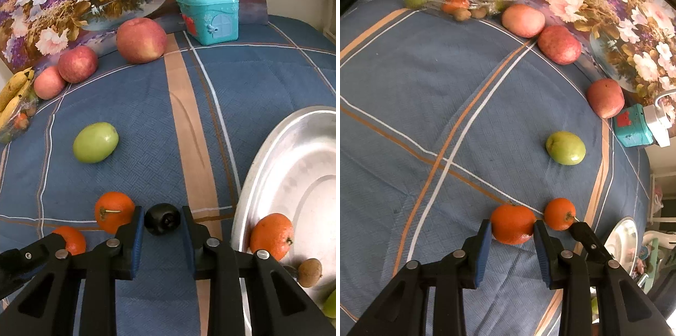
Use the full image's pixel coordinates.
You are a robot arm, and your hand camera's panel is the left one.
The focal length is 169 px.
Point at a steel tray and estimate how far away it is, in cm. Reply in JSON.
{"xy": [249, 177], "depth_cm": 10.1}
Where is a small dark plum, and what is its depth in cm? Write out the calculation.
Position in the image: (162, 219)
Edges: (157, 204), (166, 233)
Apparent span = √((166 − 157)² + (233 − 204)²) = 30 px
Actual span ≈ 2.3 cm
Depth = focal length × actual span / apparent span = 169 × 2.3 / 30 = 13.0 cm
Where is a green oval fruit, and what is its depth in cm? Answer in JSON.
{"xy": [96, 142], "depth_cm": 15.2}
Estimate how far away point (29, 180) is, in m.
0.213
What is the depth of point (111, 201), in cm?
12.9
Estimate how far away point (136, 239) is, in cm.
8.3
